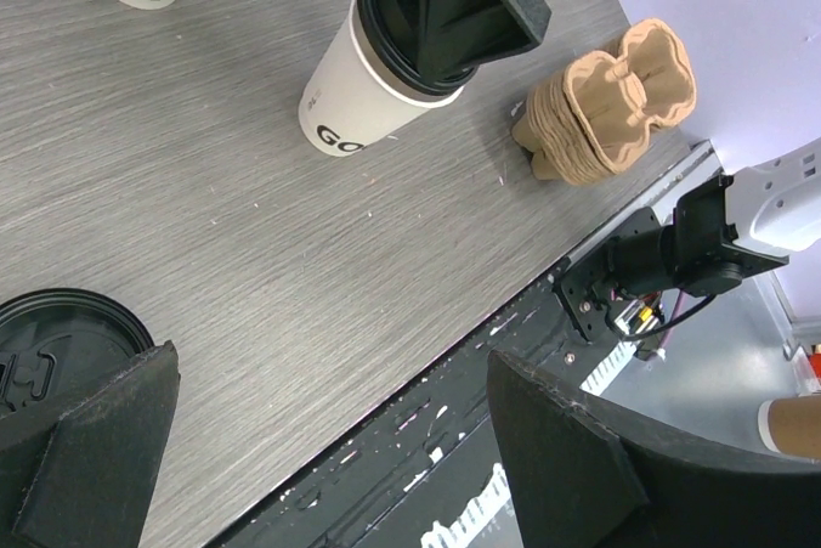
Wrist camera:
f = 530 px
**Question:** To get my fingers lined up with the white cup at (360,102), which way and how far do I move sideways?
**Answer:** right: 1.6 cm

**Question:** How far does the hand have to reach forward to get level with the black lid at (62,334)?
**Answer:** roughly 7.8 cm

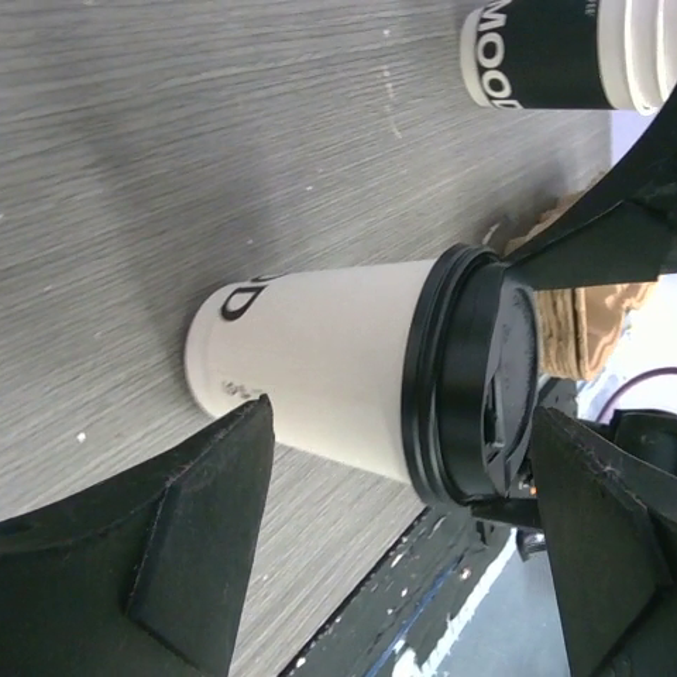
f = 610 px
**Question:** To get my fingers lined up with the white paper cup at (325,339), which way and how far do I move sideways?
**Answer:** left: 2.5 cm

**Question:** How far does the hand have to reach forward to get level with the black lid?
**Answer:** roughly 2.1 cm

